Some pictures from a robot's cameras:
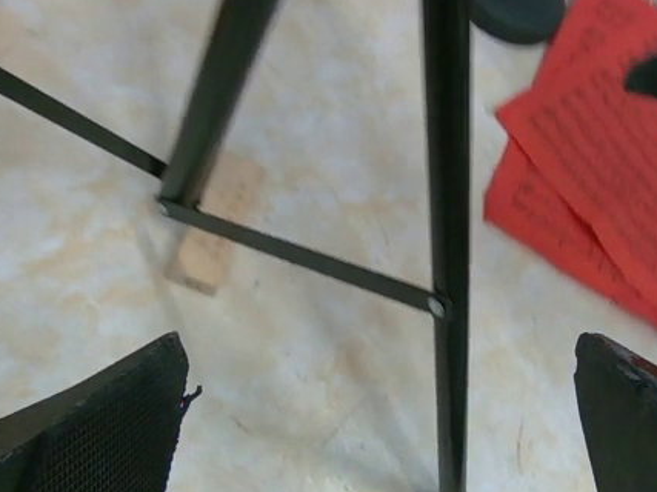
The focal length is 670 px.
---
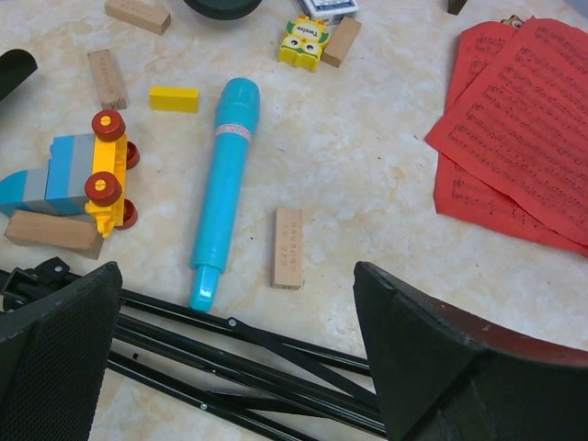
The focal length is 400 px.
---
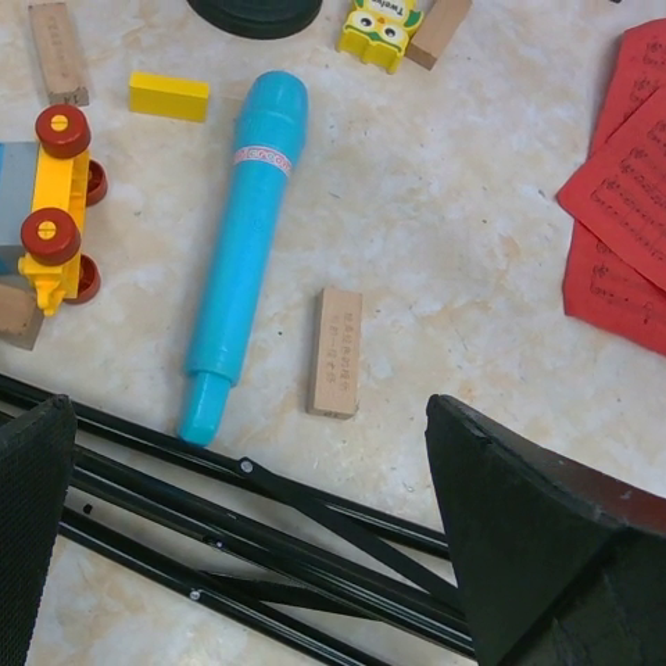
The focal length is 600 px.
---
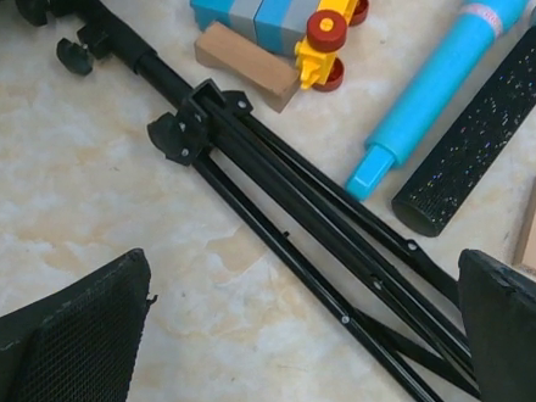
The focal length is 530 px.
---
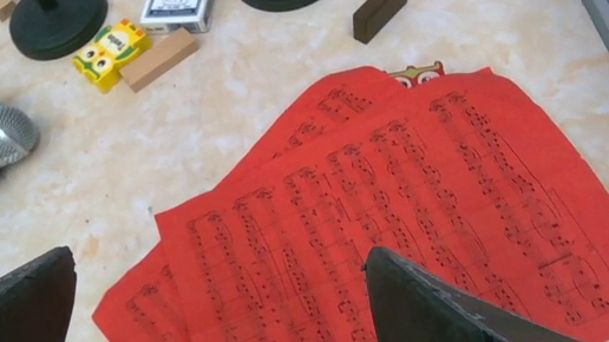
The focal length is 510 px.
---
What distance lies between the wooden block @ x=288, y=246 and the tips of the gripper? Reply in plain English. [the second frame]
8.5 in, roughly.
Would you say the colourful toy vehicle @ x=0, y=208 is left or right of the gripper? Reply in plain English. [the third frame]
That's left.
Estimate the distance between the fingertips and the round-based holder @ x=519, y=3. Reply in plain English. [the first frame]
Distance is 16.9 in.
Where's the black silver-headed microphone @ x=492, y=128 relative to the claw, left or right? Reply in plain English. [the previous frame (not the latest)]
The black silver-headed microphone @ x=492, y=128? right.
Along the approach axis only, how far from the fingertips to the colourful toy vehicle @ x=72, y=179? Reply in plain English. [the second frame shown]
About 6.4 in along the axis.
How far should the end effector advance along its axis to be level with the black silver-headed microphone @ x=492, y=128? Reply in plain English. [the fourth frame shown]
Something like 7.5 in.
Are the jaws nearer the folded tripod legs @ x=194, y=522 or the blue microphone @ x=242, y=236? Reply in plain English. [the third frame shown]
Should be the folded tripod legs.
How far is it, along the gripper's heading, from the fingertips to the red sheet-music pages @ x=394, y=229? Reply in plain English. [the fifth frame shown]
Roughly 5.1 in.
